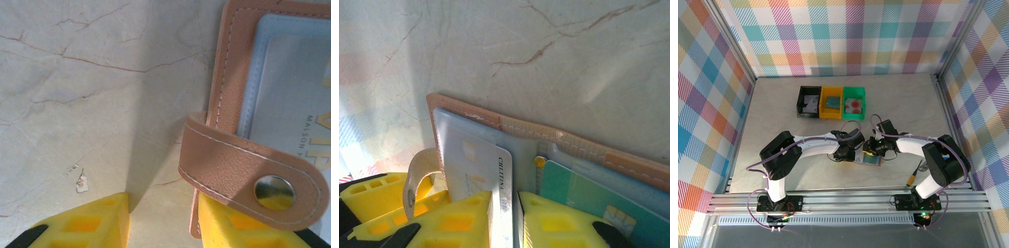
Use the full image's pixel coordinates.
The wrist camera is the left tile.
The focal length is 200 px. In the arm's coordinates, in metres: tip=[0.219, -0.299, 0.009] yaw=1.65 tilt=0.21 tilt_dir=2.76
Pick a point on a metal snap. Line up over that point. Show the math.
Metal snap: pixel (274, 193)
Going straight down, the gripper lands at: (164, 200)
Error right in the image ~ 0.025 m
Error up in the image ~ 0.026 m
Image right, in the arm's axes = (cos(yaw), sin(yaw)) = (cos(1.65), sin(1.65)) = (-0.079, 0.997)
Image up, in the arm's axes = (-sin(yaw), cos(yaw)) = (-0.997, -0.079)
Move = error right * image right + error up * image up = 0.025 * (-0.079, 0.997) + 0.026 * (-0.997, -0.079) = (-0.028, 0.023) m
Target = tip + move = (0.219, -0.299) + (-0.028, 0.023) = (0.191, -0.276) m
Distance to move = sqrt((-0.028)**2 + 0.023**2) = 0.036 m
Lined up already (within 0.02 m)? 0.036 >= 0.02, so no
